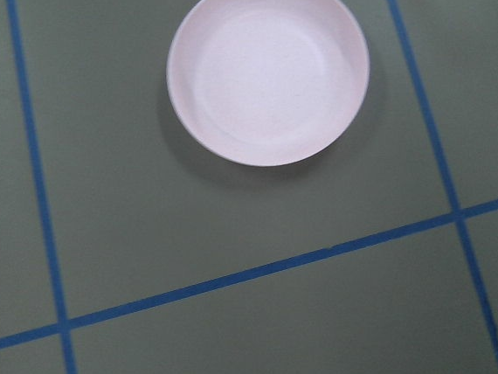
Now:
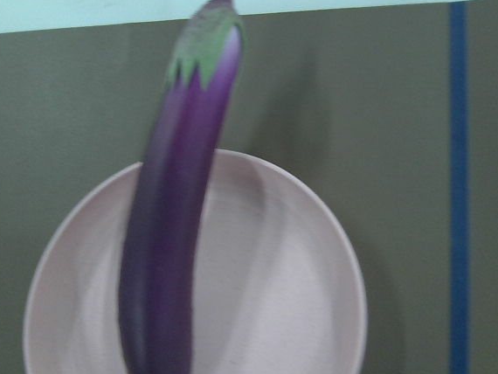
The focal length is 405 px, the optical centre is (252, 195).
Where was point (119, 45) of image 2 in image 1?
out of view
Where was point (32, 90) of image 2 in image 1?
out of view
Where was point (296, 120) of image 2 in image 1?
out of view
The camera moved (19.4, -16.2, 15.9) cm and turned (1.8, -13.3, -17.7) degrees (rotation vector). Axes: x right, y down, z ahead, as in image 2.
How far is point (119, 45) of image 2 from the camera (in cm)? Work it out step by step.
In image 1: out of view, so can't triangulate
Estimated depth ≈ 30.8 cm
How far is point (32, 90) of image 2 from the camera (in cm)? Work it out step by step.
In image 1: out of view, so can't triangulate
Estimated depth ≈ 31.4 cm
